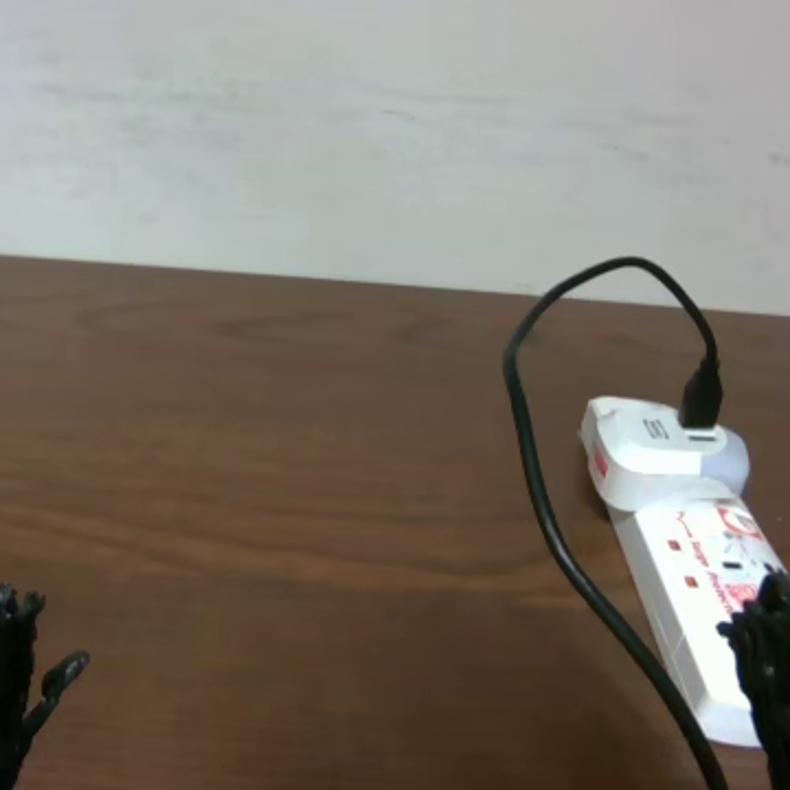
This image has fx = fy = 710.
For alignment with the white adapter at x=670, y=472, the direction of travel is right.
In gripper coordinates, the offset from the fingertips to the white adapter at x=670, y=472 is 5.4 inches to the right, 3.9 inches down and 8.4 inches forward.
